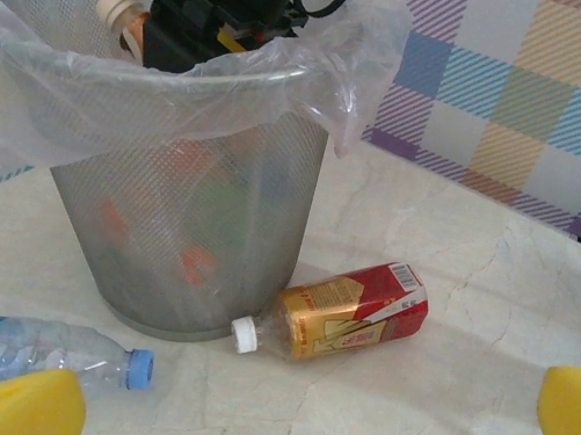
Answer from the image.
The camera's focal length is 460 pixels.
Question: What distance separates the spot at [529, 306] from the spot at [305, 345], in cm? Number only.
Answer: 28.4

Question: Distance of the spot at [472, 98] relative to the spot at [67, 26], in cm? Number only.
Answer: 54.3

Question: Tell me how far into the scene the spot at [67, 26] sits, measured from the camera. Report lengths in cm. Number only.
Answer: 38.6

